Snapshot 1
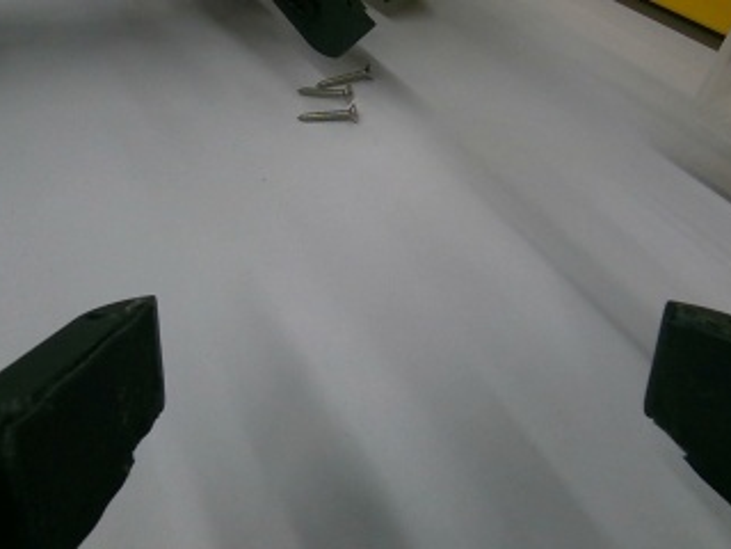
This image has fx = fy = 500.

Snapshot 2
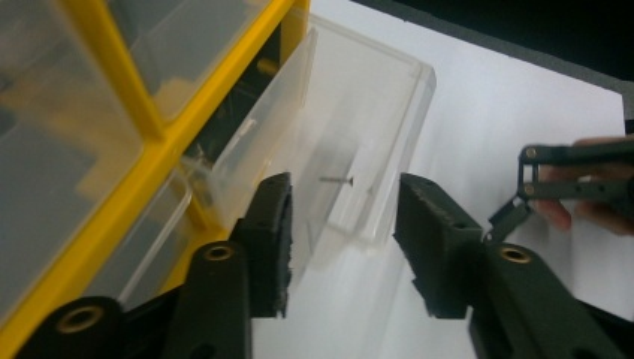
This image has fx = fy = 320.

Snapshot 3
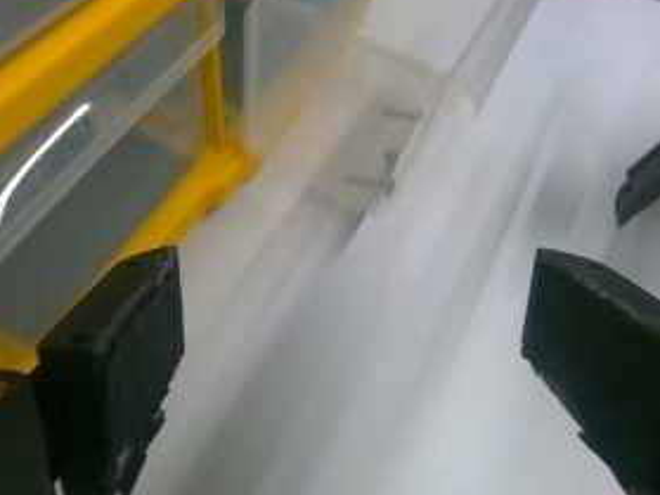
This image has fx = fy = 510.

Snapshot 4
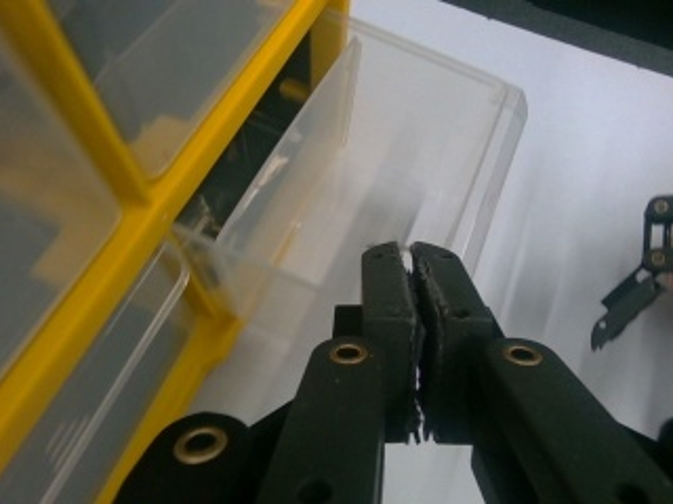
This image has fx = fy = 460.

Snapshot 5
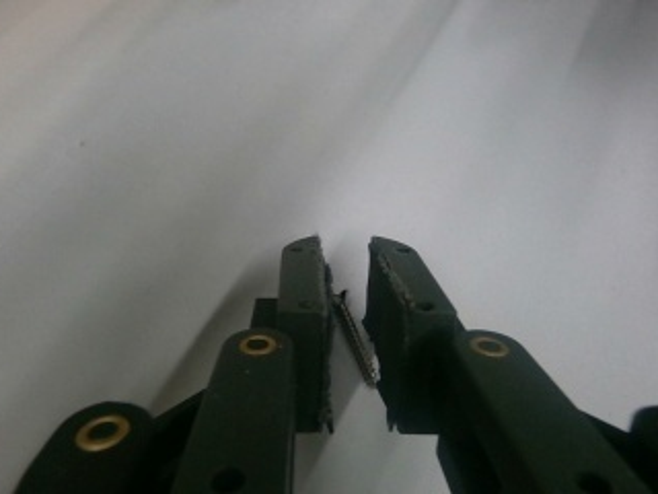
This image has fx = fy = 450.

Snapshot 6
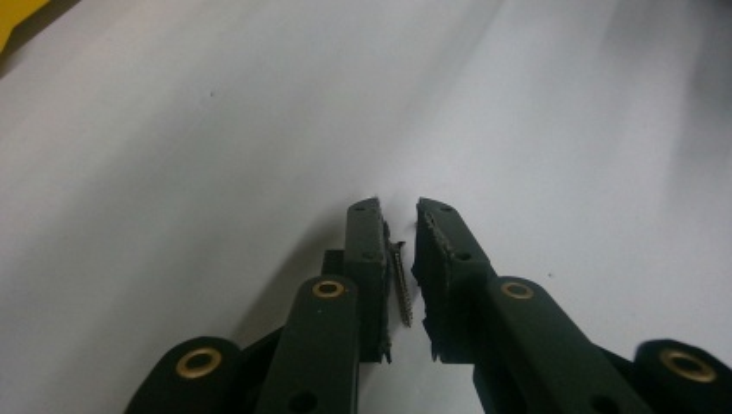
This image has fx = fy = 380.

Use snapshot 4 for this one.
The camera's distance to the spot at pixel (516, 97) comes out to 7 inches.
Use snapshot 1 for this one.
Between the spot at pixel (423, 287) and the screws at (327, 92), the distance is 4 inches.
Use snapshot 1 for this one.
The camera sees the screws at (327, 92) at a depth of 8 inches.
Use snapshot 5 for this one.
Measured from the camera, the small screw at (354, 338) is 4 inches away.
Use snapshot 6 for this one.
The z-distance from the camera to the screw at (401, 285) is 4 inches.
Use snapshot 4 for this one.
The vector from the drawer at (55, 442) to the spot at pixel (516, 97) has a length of 8 inches.
